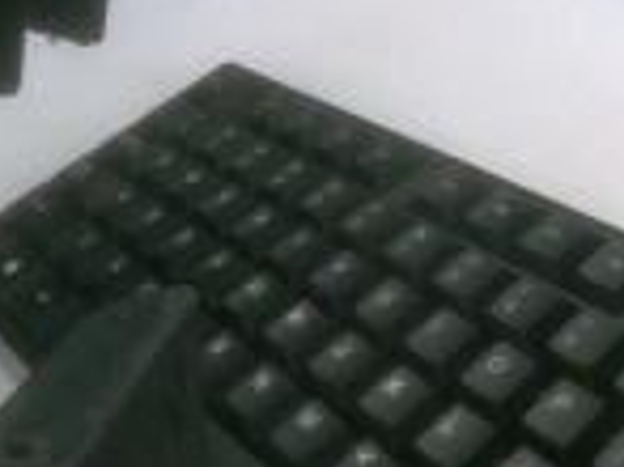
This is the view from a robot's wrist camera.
How far is the point at (x=125, y=31) from me, looking through this camera? Roughly is fine. 44 cm
Which is nearer to the camera, would you say: the point at (x=498, y=396) or the point at (x=490, y=87)? The point at (x=498, y=396)
between the point at (x=303, y=316) and the point at (x=23, y=452) which is further from camera The point at (x=303, y=316)
How far is the point at (x=426, y=388) from me, looking through this camera? Roughly is fine. 20 cm
Give the depth of the point at (x=74, y=27) relative to the camera. Roughly is fine. 26 cm
